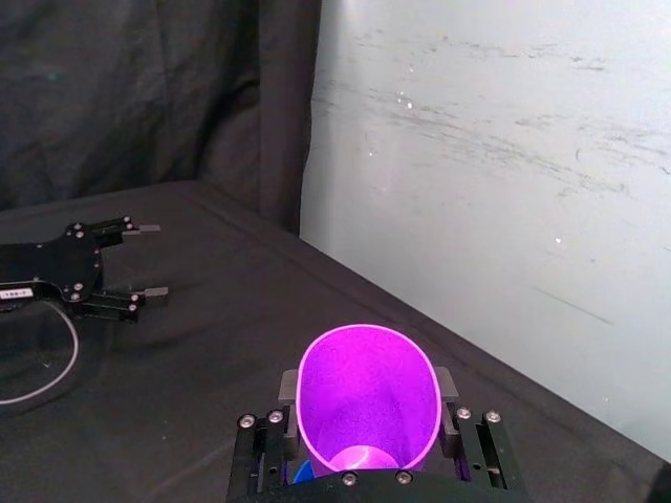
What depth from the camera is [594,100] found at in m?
0.524

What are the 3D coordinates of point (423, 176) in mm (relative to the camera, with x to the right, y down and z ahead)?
(154, -151, 764)

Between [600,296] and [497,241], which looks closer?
[600,296]

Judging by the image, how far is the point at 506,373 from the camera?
1.369ft

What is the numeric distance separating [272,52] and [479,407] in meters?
0.699

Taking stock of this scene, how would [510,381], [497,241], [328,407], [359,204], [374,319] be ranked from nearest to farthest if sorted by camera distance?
[328,407]
[510,381]
[374,319]
[497,241]
[359,204]

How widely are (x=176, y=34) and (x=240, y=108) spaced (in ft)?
0.567

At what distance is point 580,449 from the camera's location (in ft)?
1.136

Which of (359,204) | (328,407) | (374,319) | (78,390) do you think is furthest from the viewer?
(359,204)

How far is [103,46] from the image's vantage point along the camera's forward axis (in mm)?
636

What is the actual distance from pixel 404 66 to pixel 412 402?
0.687 meters

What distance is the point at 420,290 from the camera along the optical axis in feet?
2.777

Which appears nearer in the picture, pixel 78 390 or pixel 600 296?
pixel 78 390

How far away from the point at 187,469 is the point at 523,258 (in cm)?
56.0

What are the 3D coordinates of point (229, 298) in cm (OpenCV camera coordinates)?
(-13.4, 4.8, 49.9)

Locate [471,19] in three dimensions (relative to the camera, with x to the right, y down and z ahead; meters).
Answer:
(0.198, -0.360, 0.617)

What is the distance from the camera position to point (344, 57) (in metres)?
0.830

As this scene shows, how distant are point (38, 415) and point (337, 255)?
0.747 m

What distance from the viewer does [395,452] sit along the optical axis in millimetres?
195

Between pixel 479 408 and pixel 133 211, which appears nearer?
pixel 479 408

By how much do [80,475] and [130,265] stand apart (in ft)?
0.986

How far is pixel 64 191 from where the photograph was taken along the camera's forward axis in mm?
701

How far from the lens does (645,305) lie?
1.786ft
